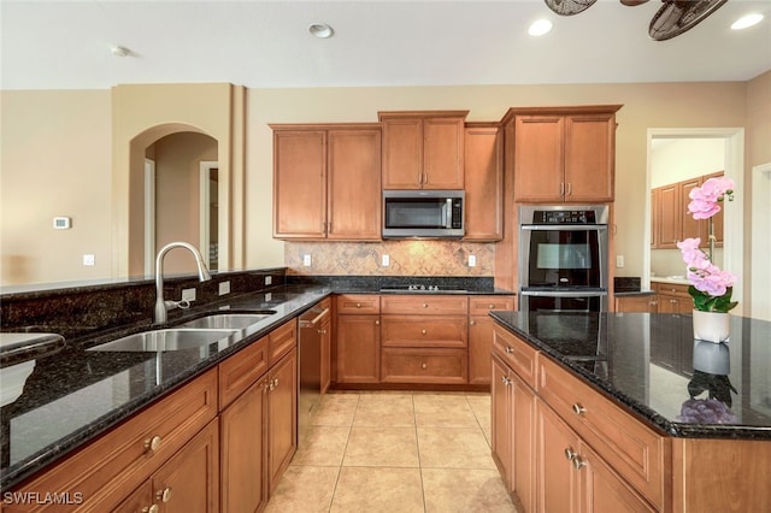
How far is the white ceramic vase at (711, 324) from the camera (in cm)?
113.9
